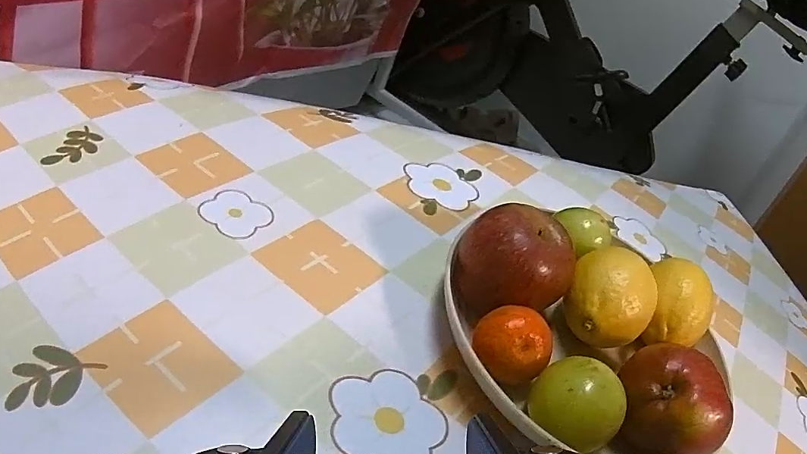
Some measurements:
After a horizontal flip (left swapped with right), which half of the image would the green round fruit at [575, 396] be in, right or left?
Left
Cutting away the image from the bottom up, is the green round fruit at [575, 396] gone before the dark apple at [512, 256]?
Yes
